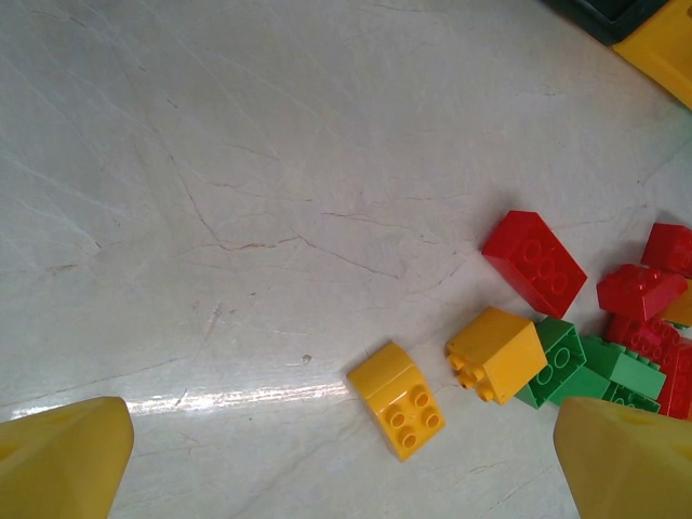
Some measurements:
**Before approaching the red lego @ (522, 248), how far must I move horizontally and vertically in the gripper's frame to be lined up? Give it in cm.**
Move 9.8 centimetres right and 2.1 centimetres down.

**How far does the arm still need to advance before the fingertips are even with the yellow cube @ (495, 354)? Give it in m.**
Approximately 0.110 metres.

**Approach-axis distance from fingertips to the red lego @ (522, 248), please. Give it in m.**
Approximately 0.139 metres.

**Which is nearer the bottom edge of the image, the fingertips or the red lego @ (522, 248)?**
The fingertips are closer to the bottom edge than the red lego @ (522, 248).

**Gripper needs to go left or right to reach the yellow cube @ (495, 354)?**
Right!

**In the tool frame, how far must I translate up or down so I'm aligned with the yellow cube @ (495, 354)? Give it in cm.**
You'd move 6.9 centimetres down.

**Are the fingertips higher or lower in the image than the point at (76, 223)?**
The fingertips are lower in the image.

